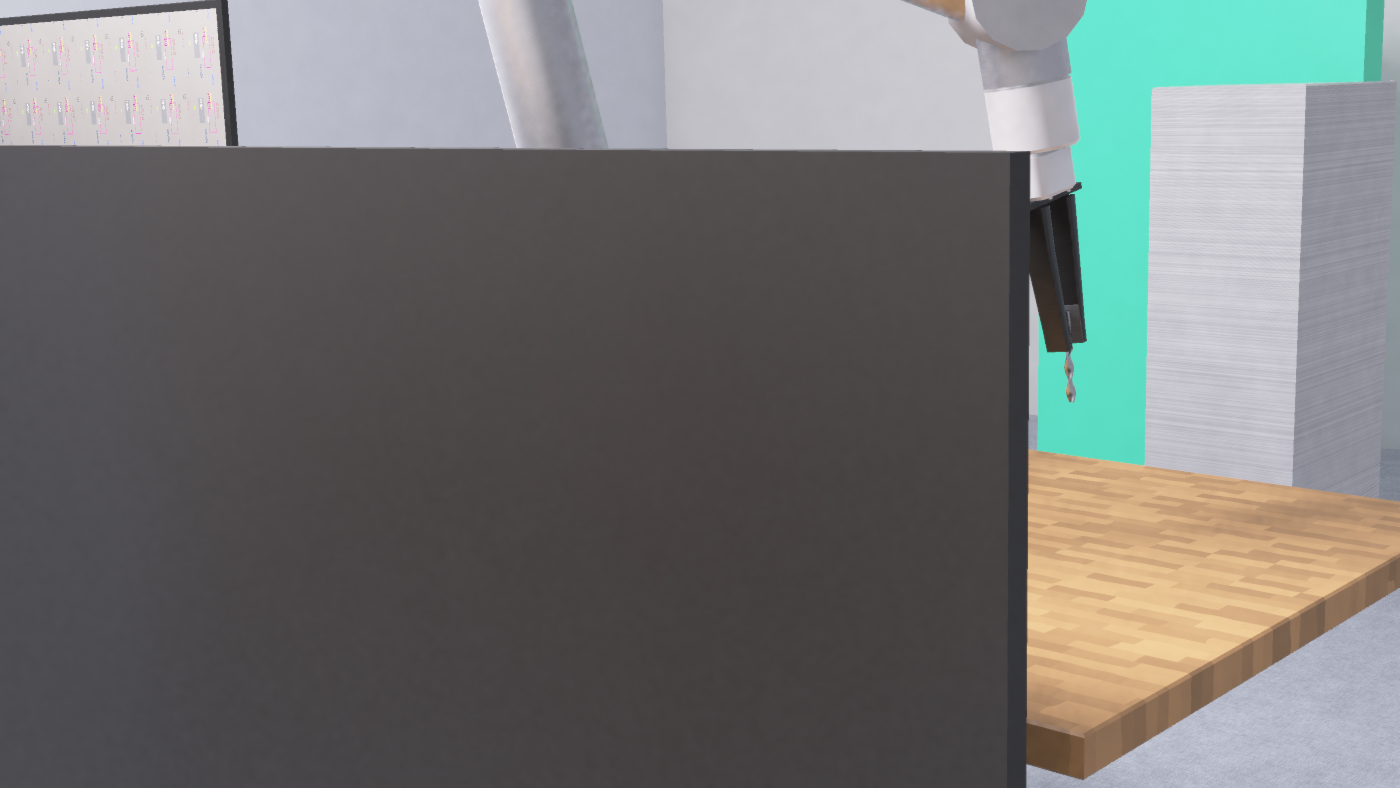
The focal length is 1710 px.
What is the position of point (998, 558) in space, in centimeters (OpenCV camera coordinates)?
(16.2, 8.9, 93.1)

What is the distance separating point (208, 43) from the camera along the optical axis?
68.81 inches

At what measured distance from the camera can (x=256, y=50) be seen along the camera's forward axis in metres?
4.364

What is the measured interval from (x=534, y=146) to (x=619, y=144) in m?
4.314

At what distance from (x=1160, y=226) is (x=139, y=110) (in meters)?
2.174

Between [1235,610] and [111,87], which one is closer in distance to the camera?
[1235,610]

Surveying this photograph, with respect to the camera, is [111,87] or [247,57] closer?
[111,87]

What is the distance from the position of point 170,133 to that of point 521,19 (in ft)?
2.145

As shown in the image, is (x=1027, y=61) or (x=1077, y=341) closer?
(x=1027, y=61)

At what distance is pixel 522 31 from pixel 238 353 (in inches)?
14.18

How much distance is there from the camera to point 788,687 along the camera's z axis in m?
1.050

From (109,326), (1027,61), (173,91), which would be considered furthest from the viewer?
(173,91)

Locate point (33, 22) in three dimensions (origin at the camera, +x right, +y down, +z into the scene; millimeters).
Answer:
(-756, -422, 1942)

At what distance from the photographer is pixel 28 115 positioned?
197.7 centimetres

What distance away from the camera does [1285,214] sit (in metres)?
3.221

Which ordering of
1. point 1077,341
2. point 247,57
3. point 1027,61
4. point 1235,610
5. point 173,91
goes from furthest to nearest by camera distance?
point 247,57, point 173,91, point 1077,341, point 1027,61, point 1235,610

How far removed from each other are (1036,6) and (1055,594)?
0.452m

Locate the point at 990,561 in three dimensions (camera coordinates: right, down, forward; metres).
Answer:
(0.159, 0.091, 0.934)

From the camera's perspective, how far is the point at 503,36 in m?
1.323

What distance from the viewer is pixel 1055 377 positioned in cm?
393.1

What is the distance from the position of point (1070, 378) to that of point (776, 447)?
47.5 cm

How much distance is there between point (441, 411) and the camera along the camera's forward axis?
1.242m

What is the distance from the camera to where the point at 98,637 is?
1658 millimetres
